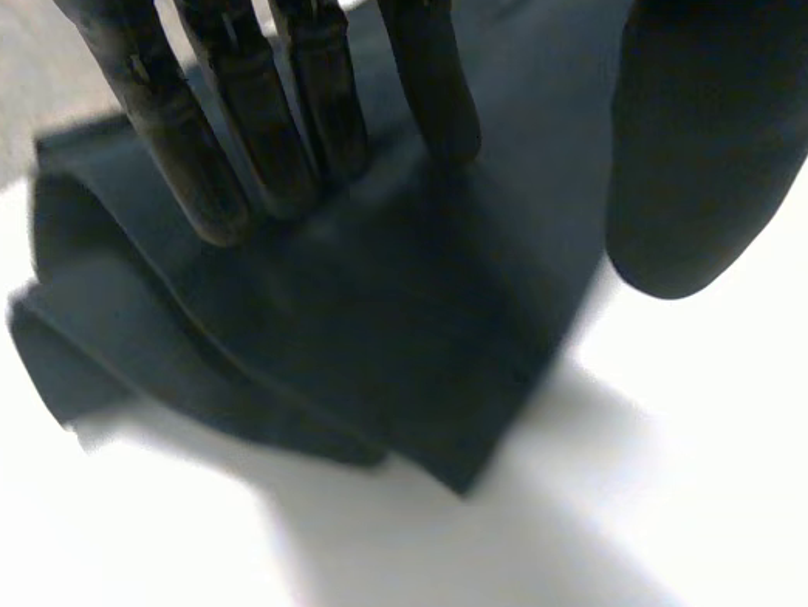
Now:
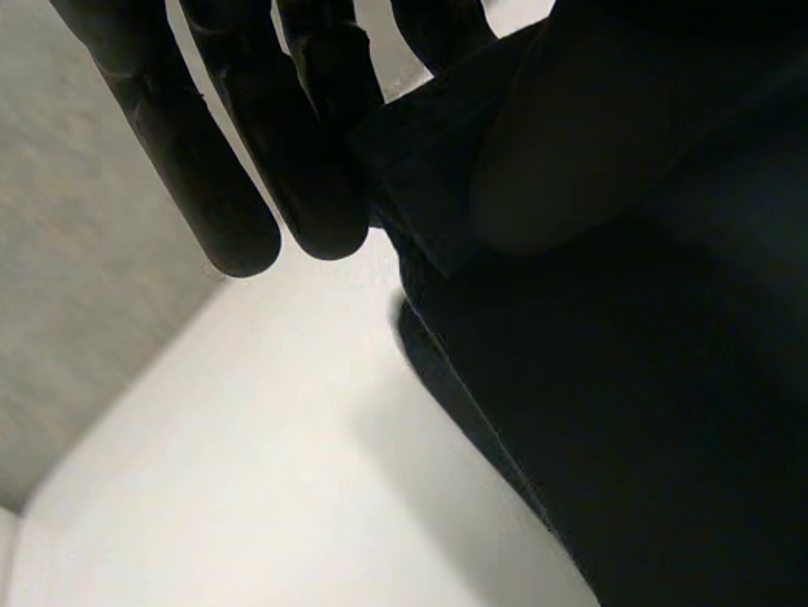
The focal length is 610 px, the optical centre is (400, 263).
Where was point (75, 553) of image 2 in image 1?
out of view
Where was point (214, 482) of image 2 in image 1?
[5, 403]
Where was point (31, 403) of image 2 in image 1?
out of view
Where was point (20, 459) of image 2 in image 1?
out of view
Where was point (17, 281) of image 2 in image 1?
out of view
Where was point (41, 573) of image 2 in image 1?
out of view
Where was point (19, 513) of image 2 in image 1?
out of view
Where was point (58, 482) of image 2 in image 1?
out of view
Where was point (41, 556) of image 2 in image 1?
out of view
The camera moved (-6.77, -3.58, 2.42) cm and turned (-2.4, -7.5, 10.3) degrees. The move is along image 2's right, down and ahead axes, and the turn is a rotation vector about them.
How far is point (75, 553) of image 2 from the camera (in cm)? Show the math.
In image 1: out of view, so can't triangulate
Estimated depth: about 50.0 cm
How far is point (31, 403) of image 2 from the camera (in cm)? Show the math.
In image 1: out of view, so can't triangulate
Estimated depth: about 62.6 cm
